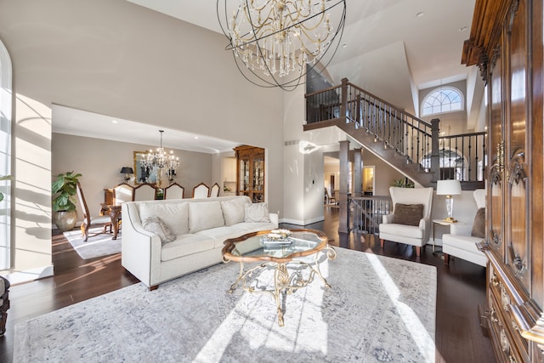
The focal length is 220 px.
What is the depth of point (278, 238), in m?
2.461
